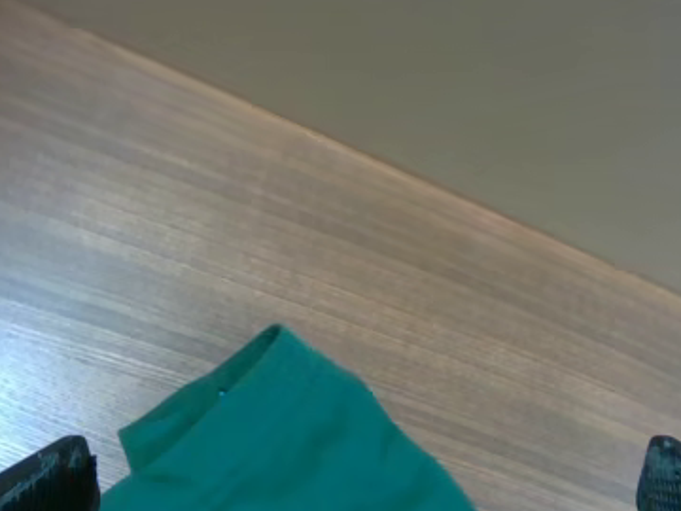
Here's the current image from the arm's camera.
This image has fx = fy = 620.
The depth of the surface at (585, 220) is 56.7 cm.
The surface at (34, 324) is at a depth of 43.2 cm.
The distance between the lens and the plain beige wall at pixel (619, 80) is 44.1 cm.
Of the surface at (76, 337) and the surface at (133, 120), the one sitting further away is the surface at (133, 120).
